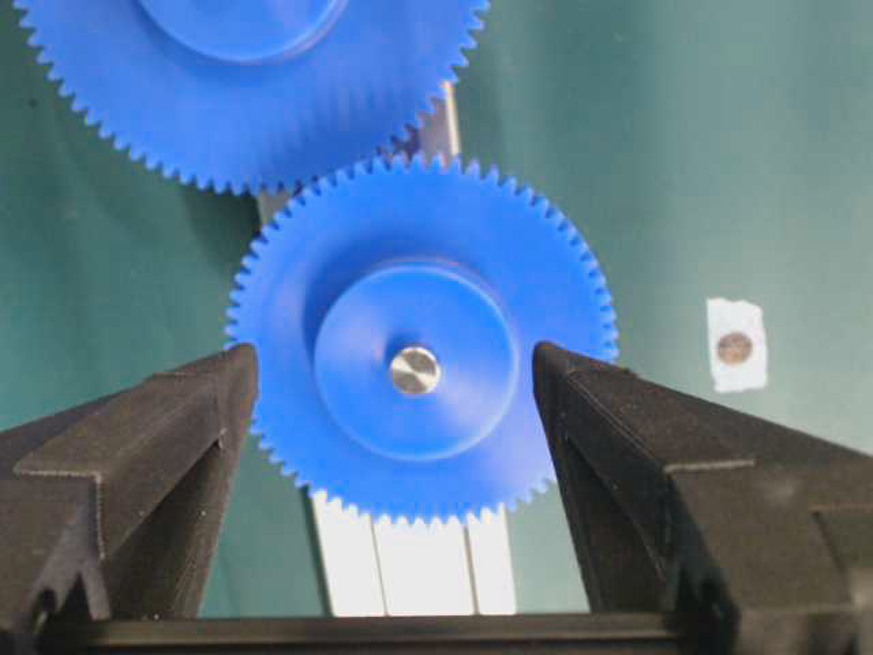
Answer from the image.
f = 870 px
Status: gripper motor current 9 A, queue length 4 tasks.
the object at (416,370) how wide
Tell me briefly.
Close to 0.012 m.
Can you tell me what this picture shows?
Two blue toothed gears sit over a green surface, with a pair of dark gripper fingers reaching in on either side of the nearer one.
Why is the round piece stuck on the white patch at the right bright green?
The round piece on the white patch is actually brown, not bright green.
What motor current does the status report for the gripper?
The status reports a gripper motor current of 9 A.
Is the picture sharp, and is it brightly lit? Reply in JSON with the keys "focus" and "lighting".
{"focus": "slightly soft", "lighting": "bright"}
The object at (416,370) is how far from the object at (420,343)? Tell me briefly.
0.007 m or so.
